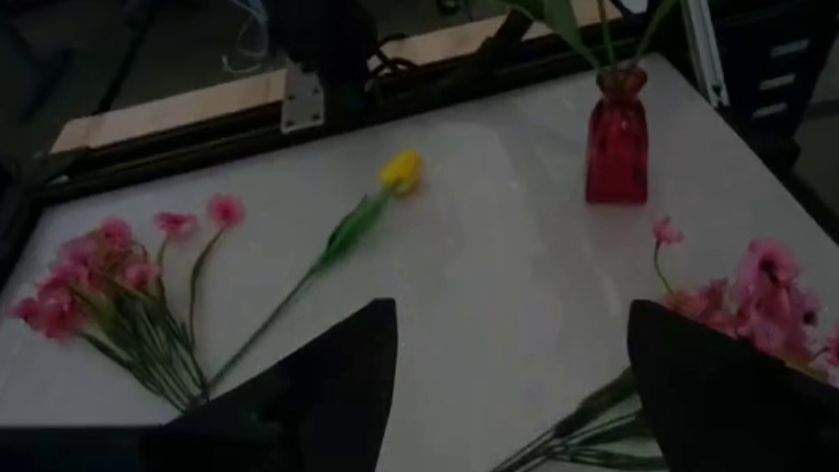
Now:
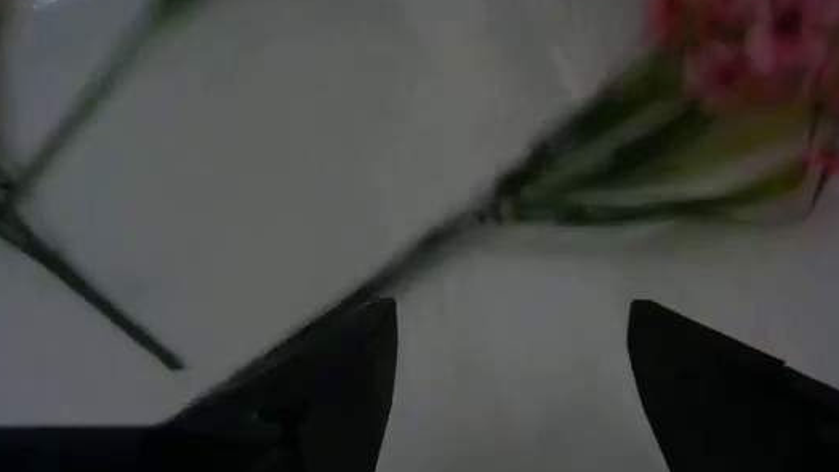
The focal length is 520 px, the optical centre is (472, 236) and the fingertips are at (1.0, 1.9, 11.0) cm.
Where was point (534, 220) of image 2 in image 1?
[583, 462]
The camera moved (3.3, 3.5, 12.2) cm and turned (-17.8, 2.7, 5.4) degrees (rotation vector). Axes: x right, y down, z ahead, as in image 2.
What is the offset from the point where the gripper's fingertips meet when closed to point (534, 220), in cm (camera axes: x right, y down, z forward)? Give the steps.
Match in image 1: (583, 462)
Lens distortion: small
Corrected for the turn = (583, 462) rotated by (17.8, -2.7, -5.4) degrees = (562, 278)
Shift in y = 278 - 220 = 58 px
Pixels from centre = 278 - 236 = 42 px
Depth = (focal length * move down - pixels from centre * move ahead) / shift = (520 * 3.5 - 42 * 12.2) / 58 = (1820 - 512.4) / 58 = 1307.6 / 58 = 22.5 cm
Right of the camera = (x - centre x) * depth / focal length = (534 - 472) * 22.5 / 520 = 2.7 cm
Down from the camera = (y - centre y) * depth / focal length = (220 - 236) * 22.5 / 520 = -0.7 cm
From the fingertips = (right, down, depth) - fingertips = (2.7, -0.7, 22.5) - (1.0, 1.9, 11.0) = (1.7, -2.6, 11.5) cm
If I closed now, would that point be between the fingertips? no
